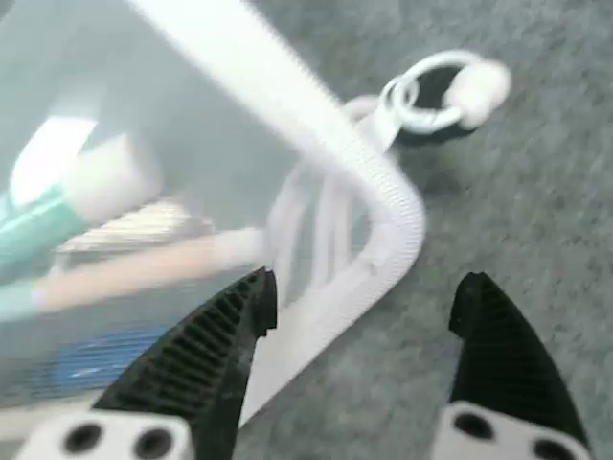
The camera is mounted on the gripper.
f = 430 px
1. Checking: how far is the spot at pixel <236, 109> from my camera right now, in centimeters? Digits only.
13.2
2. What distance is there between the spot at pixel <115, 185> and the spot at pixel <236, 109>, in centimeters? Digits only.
4.5
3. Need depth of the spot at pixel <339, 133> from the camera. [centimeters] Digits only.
12.9
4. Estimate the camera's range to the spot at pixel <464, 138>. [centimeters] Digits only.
13.8
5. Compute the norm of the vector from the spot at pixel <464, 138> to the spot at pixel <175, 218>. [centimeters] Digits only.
9.5
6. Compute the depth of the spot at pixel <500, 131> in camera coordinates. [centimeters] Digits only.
13.8
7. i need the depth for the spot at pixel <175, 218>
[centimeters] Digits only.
14.0
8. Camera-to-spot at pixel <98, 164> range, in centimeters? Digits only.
13.7
